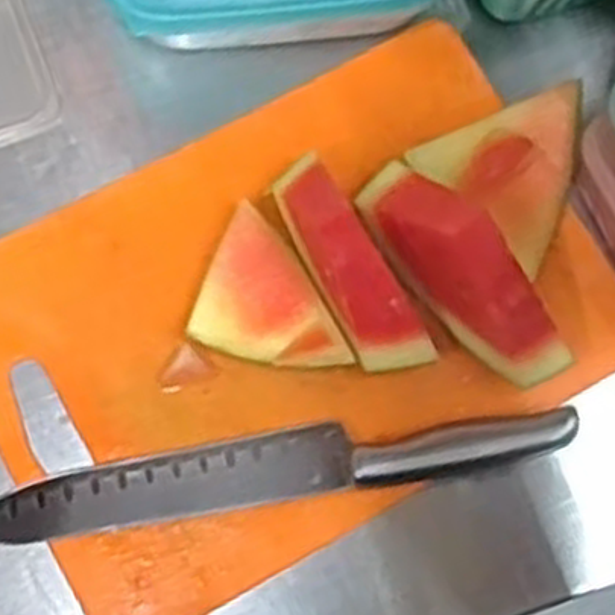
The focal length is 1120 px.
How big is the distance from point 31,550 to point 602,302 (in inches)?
11.53

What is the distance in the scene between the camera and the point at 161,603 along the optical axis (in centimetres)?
49.7

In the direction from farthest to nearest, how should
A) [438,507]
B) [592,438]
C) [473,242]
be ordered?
[592,438]
[438,507]
[473,242]

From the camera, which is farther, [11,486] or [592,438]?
[592,438]

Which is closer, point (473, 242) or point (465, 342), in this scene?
point (473, 242)

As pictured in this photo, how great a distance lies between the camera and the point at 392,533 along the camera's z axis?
0.511 meters

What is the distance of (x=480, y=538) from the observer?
1.705 ft

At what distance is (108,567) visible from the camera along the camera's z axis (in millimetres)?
499

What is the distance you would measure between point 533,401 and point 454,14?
20.8cm

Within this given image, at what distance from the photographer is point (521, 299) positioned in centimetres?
48.7

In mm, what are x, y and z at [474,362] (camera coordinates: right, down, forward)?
(79, 26, 529)

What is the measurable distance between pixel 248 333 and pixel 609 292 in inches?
7.00

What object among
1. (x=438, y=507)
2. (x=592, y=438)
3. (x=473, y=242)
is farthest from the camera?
(x=592, y=438)

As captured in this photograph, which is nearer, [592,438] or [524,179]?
[524,179]

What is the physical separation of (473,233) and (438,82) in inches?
5.11

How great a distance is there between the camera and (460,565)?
20.32 inches

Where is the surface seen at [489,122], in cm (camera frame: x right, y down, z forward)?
(8.9, -9.0, 54.8)

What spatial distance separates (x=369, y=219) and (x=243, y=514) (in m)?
0.147

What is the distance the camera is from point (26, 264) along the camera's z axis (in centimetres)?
53.6

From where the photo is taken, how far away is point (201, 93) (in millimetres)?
607

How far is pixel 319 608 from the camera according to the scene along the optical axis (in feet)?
1.644

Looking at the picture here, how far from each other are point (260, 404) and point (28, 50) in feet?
0.709

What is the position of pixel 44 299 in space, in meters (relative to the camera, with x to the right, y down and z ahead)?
(-0.125, -0.003, 0.529)
